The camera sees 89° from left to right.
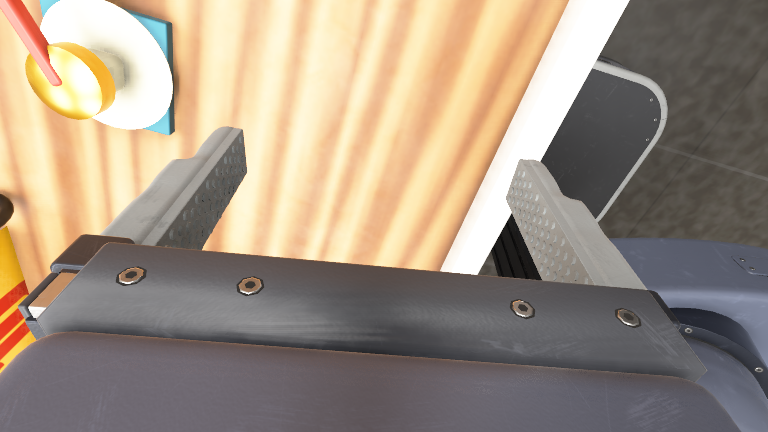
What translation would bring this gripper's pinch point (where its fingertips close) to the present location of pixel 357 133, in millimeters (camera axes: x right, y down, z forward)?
(-26, -65, 245)

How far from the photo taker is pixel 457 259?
17.39 inches

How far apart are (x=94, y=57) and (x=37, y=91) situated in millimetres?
55

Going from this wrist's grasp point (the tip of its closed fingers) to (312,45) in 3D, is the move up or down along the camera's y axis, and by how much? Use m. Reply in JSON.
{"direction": "up", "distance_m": 0.137}

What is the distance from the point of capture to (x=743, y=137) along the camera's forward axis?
3.925 feet

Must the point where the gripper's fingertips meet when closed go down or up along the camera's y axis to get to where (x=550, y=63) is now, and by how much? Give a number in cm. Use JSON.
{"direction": "up", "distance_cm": 10.8}

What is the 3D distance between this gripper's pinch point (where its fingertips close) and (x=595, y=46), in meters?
0.25

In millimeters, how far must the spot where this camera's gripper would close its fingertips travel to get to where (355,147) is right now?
261

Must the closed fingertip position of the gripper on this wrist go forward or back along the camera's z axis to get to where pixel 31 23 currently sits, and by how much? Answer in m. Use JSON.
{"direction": "forward", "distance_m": 0.135}

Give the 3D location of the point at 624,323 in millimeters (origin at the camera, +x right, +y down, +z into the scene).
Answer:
(45, 20, 74)

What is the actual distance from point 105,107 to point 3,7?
0.09 metres

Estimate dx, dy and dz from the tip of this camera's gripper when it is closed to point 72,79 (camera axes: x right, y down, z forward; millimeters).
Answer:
(-249, -88, 152)

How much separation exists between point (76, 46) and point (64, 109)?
0.05 metres

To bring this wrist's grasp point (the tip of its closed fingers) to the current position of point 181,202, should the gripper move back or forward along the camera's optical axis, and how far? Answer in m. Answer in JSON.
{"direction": "back", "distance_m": 0.052}

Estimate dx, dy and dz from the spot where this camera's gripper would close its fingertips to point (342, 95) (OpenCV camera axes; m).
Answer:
(-0.040, -0.098, 0.224)

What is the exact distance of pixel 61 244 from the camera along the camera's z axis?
1.684 ft

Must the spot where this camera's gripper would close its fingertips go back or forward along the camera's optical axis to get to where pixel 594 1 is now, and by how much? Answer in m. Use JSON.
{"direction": "forward", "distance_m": 0.131}

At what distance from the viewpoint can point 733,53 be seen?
42.14 inches

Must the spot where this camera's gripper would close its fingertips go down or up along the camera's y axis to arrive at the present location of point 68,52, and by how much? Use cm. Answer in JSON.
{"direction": "up", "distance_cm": 10.8}

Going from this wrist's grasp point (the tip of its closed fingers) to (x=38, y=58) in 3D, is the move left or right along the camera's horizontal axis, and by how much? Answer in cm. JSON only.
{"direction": "left", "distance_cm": 26.7}
